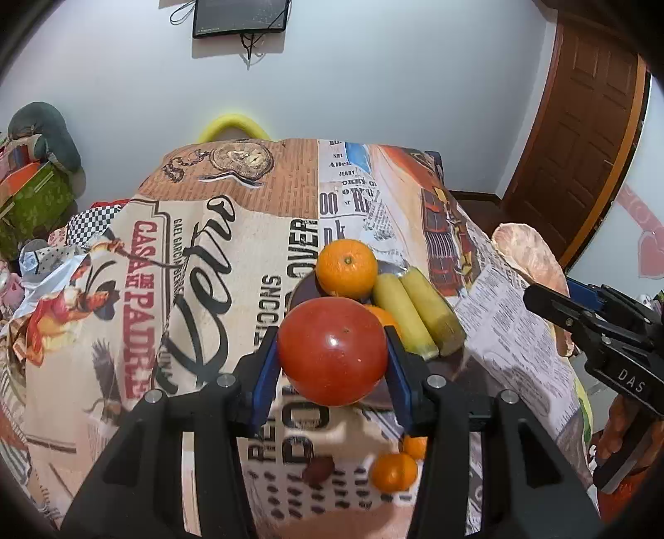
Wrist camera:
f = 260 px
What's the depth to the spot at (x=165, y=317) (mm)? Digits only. 234
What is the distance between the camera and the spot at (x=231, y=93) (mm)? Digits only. 894
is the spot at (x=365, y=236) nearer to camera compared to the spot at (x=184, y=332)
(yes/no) No
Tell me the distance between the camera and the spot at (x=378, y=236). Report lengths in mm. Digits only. 383
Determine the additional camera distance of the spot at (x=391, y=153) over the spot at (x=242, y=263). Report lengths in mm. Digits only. 225
